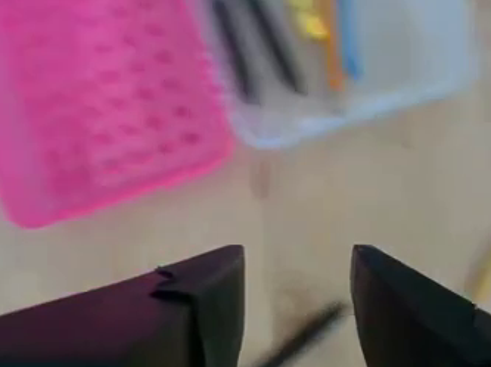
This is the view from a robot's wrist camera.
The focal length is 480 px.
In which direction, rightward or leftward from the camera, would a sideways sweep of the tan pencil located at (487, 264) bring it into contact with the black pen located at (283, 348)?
leftward
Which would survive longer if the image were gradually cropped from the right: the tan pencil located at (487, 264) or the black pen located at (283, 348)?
the black pen
